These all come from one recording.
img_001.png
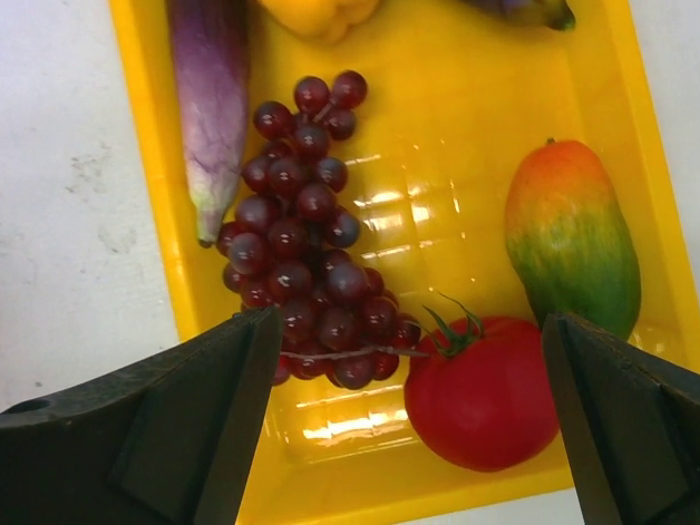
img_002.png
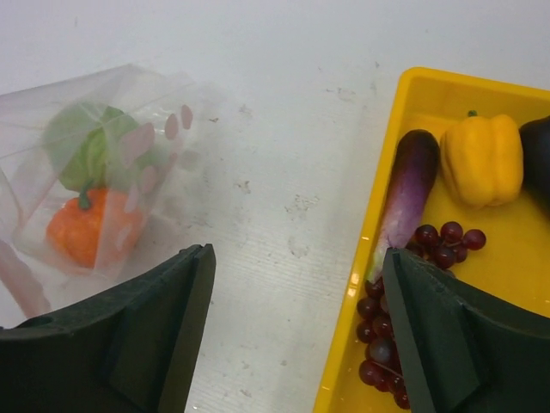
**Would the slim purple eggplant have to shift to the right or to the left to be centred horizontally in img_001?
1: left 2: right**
2

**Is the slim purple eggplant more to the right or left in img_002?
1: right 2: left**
1

